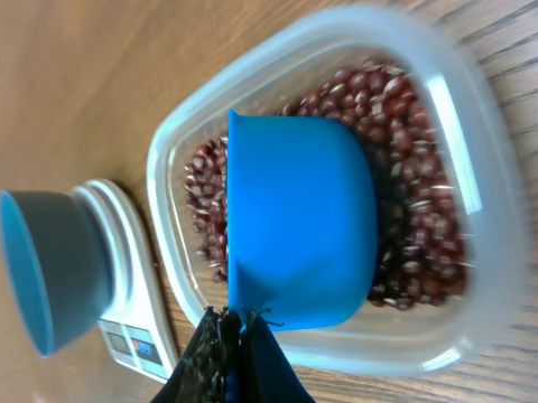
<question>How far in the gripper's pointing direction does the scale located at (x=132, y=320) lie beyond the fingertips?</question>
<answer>Approx. 21.7 cm.</answer>
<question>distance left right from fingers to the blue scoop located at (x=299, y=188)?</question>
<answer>Right: 1.8 cm.</answer>
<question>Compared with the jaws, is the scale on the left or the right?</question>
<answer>Left.</answer>
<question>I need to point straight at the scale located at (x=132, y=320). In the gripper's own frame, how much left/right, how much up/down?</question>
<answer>Left: 11.6 cm, then down: 19.9 cm.</answer>
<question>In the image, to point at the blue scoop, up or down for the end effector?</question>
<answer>Up.</answer>
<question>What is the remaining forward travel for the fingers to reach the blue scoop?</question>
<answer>Approx. 3.5 cm.</answer>
